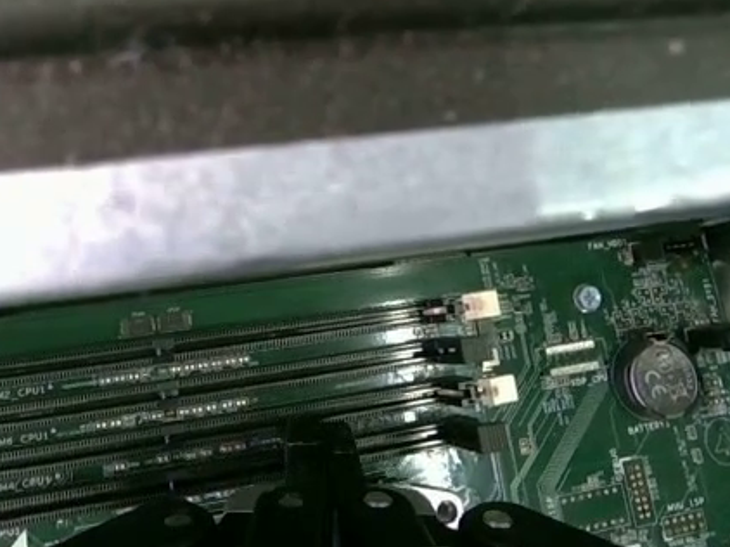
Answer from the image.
Q: need width of the coin battery
[centimeters] A rough figure will do. Leave out the unit.
A: 2
Q: Tell me the distance from the viewpoint to the coin battery. [centimeters] A rough figure will do. Leave out the unit.
A: 18
